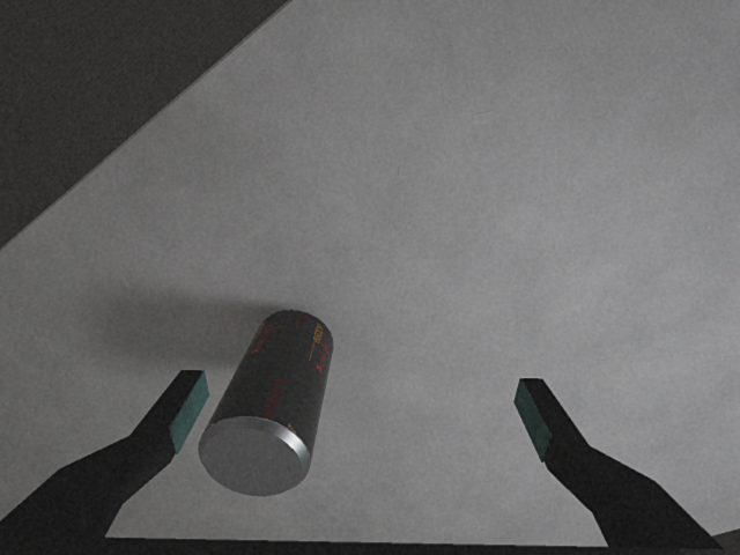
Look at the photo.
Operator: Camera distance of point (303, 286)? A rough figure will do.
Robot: ~12in
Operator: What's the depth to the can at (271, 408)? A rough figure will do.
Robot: ~8in
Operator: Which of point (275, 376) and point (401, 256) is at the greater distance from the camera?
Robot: point (401, 256)
